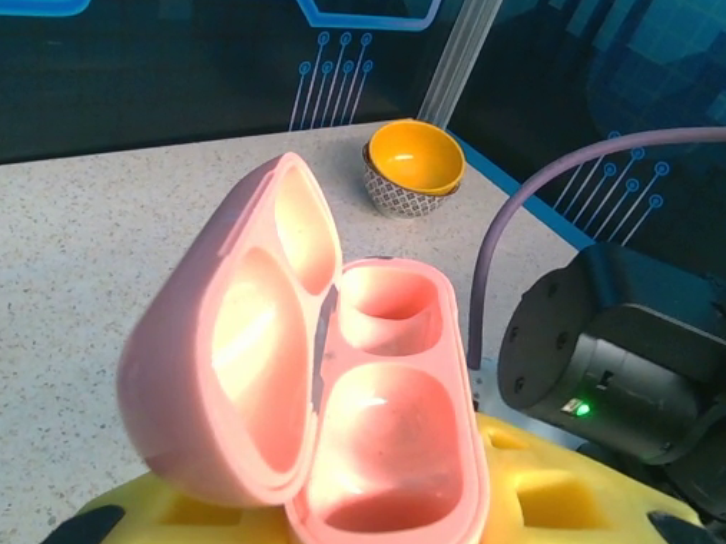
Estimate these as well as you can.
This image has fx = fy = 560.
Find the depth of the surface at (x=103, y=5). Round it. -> The depth is 0.49 m.
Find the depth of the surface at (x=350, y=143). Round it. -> The depth is 0.76 m.
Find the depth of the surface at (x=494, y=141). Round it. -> The depth is 0.86 m.
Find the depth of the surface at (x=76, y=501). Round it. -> The depth is 0.34 m.
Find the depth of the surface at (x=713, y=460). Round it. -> The depth is 0.21 m.
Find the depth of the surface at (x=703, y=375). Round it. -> The depth is 0.18 m.
